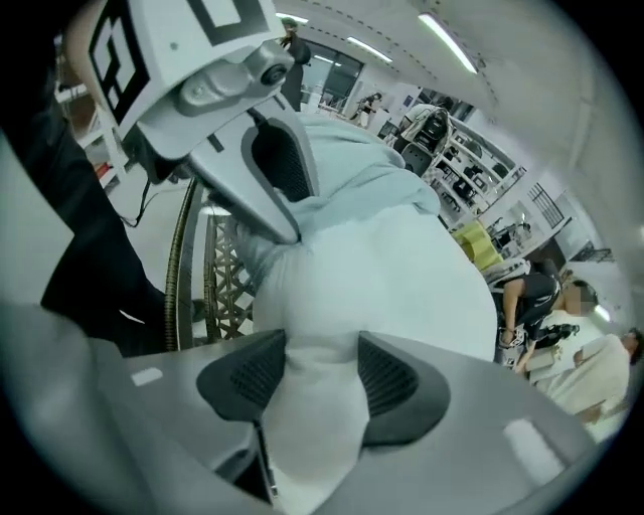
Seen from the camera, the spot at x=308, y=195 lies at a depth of 128 mm.
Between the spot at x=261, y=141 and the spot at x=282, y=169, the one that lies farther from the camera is the spot at x=282, y=169.
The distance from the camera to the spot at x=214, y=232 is 233 mm.
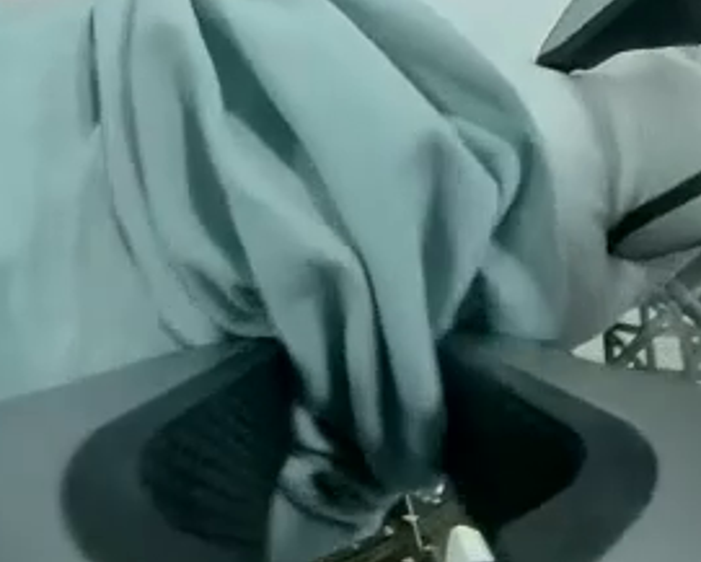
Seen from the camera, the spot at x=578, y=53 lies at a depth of 130 mm.
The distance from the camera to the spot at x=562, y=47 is 132 mm.
